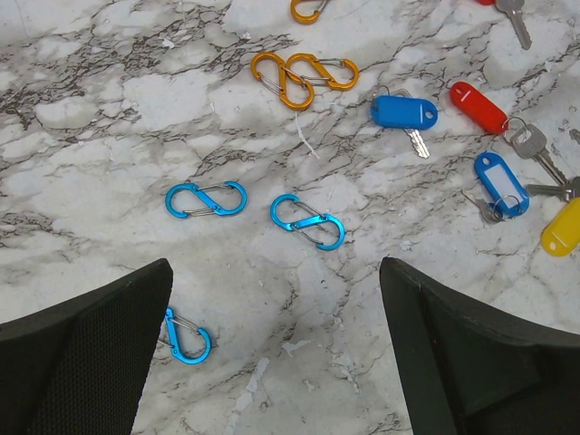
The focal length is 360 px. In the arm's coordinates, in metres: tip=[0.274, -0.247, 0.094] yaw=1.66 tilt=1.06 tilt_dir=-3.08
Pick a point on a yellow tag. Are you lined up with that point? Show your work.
Yellow tag: pixel (562, 227)
Going straight down, the gripper lands at: (274, 274)
Gap right in the picture ≈ 0.196 m
Gap up in the picture ≈ 0.032 m
Picture right, in the arm's axes = (cos(yaw), sin(yaw)) = (cos(1.66), sin(1.66)) = (-0.089, 0.996)
Picture up, in the arm's axes = (-sin(yaw), cos(yaw)) = (-0.996, -0.089)
Move = gap right × picture right + gap up × picture up = 0.196 × (-0.089, 0.996) + 0.032 × (-0.996, -0.089) = (-0.049, 0.192) m
Goal = tip + move = (0.274, -0.247) + (-0.049, 0.192) = (0.225, -0.055) m
Distance to move = √((-0.049)² + 0.192²) = 0.198 m
Lined up (within 0.02 m)? 0.198 ≥ 0.02, so no
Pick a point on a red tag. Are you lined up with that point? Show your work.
Red tag: pixel (478, 107)
Going straight down, the gripper lands at: (274, 274)
Gap right in the picture ≈ 0.143 m
Gap up in the picture ≈ 0.116 m
Picture right, in the arm's axes = (cos(yaw), sin(yaw)) = (cos(1.66), sin(1.66)) = (-0.089, 0.996)
Picture up, in the arm's axes = (-sin(yaw), cos(yaw)) = (-0.996, -0.089)
Move = gap right × picture right + gap up × picture up = 0.143 × (-0.089, 0.996) + 0.116 × (-0.996, -0.089) = (-0.128, 0.132) m
Goal = tip + move = (0.274, -0.247) + (-0.128, 0.132) = (0.146, -0.115) m
Distance to move = √((-0.128)² + 0.132²) = 0.184 m
Lined up (within 0.02 m)? 0.184 ≥ 0.02, so no
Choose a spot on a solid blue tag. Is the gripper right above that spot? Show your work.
Solid blue tag: pixel (404, 112)
Going straight down, the gripper lands at: (274, 274)
Gap right in the picture ≈ 0.088 m
Gap up in the picture ≈ 0.110 m
Picture right, in the arm's axes = (cos(yaw), sin(yaw)) = (cos(1.66), sin(1.66)) = (-0.089, 0.996)
Picture up, in the arm's axes = (-sin(yaw), cos(yaw)) = (-0.996, -0.089)
Move = gap right × picture right + gap up × picture up = 0.088 × (-0.089, 0.996) + 0.110 × (-0.996, -0.089) = (-0.117, 0.078) m
Goal = tip + move = (0.274, -0.247) + (-0.117, 0.078) = (0.157, -0.169) m
Distance to move = √((-0.117)² + 0.078²) = 0.141 m
Lined up (within 0.02 m)? 0.141 ≥ 0.02, so no
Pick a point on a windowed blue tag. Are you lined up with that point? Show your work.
Windowed blue tag: pixel (500, 184)
Going straight down, the gripper lands at: (274, 274)
Gap right in the picture ≈ 0.154 m
Gap up in the picture ≈ 0.061 m
Picture right, in the arm's axes = (cos(yaw), sin(yaw)) = (cos(1.66), sin(1.66)) = (-0.089, 0.996)
Picture up, in the arm's axes = (-sin(yaw), cos(yaw)) = (-0.996, -0.089)
Move = gap right × picture right + gap up × picture up = 0.154 × (-0.089, 0.996) + 0.061 × (-0.996, -0.089) = (-0.074, 0.148) m
Goal = tip + move = (0.274, -0.247) + (-0.074, 0.148) = (0.200, -0.099) m
Distance to move = √((-0.074)² + 0.148²) = 0.165 m
Lined up (within 0.02 m)? 0.165 ≥ 0.02, so no
